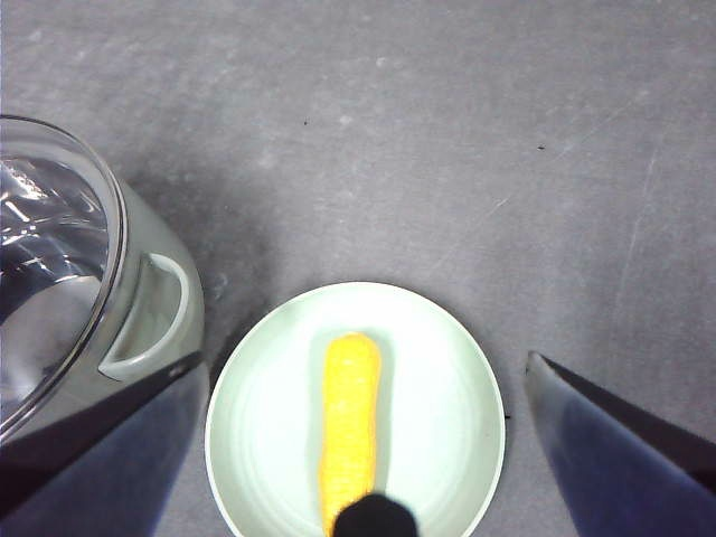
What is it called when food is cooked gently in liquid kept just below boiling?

Simmering

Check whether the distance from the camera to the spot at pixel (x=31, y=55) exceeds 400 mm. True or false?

true

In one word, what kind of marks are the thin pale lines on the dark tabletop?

Scratches

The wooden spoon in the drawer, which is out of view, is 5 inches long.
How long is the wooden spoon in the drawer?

5 inches

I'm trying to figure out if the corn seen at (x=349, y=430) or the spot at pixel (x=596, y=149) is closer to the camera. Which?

corn seen at (x=349, y=430)

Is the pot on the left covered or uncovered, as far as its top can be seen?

It has a clear cover

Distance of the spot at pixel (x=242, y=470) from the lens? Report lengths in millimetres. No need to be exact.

347

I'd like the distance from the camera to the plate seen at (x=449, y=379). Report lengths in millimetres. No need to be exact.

364

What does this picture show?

A gripper is positioned over a pale green dish holding a long yellow object, with a pot to the left on a dark grey surface.

